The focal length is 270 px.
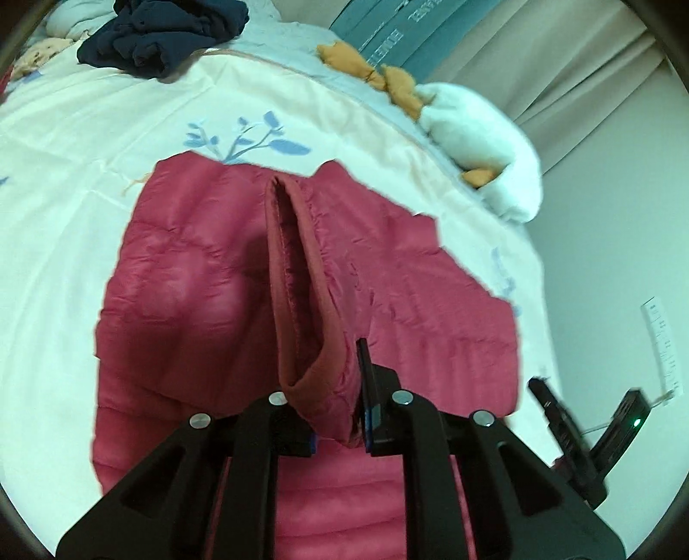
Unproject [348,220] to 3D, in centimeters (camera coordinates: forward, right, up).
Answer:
(25.3, 0.6, 5.7)

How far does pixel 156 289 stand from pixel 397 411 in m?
0.13

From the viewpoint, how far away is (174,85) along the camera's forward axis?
0.27 meters

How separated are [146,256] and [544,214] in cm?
160.5

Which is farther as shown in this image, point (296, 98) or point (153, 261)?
point (296, 98)

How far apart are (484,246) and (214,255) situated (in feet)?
1.99

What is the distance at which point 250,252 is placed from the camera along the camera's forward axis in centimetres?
16.1

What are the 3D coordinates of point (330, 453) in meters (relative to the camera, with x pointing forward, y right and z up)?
(0.143, -0.007, -0.110)

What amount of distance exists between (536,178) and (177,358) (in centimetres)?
88.9

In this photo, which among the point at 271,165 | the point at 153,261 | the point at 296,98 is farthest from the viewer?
the point at 296,98

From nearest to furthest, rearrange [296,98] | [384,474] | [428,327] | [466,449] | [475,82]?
[466,449] < [384,474] < [428,327] < [296,98] < [475,82]

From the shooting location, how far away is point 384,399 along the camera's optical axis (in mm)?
79

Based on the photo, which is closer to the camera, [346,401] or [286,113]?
[346,401]

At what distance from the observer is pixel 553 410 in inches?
6.58

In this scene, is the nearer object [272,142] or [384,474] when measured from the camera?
[384,474]

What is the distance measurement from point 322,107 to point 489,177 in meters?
0.47

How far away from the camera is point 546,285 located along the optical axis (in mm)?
1007

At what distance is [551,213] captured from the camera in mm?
1063

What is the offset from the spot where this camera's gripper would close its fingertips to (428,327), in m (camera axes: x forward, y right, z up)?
(0.109, 0.082, -0.010)

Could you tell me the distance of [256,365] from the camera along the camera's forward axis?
0.463ft

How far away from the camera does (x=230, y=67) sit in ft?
1.01

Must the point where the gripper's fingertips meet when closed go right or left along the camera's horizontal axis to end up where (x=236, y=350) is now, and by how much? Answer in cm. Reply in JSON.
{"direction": "left", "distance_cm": 6.0}

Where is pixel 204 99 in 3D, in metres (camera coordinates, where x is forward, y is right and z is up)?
(0.288, -0.205, 0.270)

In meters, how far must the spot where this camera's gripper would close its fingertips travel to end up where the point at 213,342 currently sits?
0.07

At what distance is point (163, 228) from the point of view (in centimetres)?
12.8

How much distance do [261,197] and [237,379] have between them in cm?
12.7

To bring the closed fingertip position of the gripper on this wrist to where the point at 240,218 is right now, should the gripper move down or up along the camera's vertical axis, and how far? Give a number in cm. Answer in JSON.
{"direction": "up", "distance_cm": 7.6}
